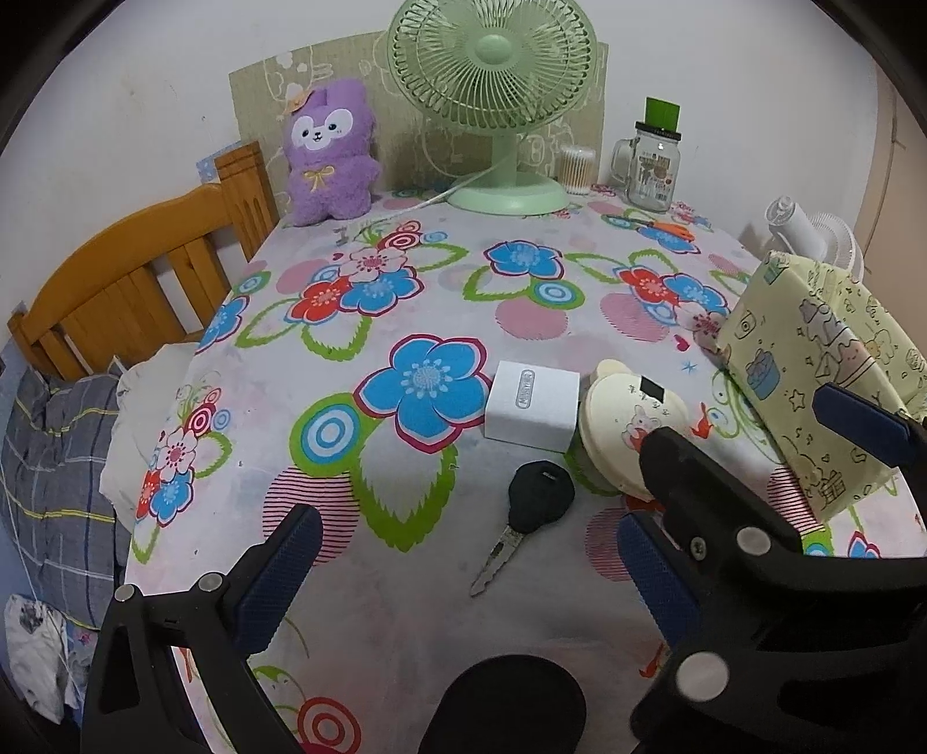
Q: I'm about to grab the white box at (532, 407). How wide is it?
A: Around 4.5 cm, I'd say.
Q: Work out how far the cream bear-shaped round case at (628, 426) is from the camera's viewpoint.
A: The camera is 16.8 cm from the cream bear-shaped round case at (628, 426).
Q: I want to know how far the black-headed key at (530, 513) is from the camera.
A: That's 15.9 cm.
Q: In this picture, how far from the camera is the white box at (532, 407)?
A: Roughly 17.4 cm from the viewpoint.
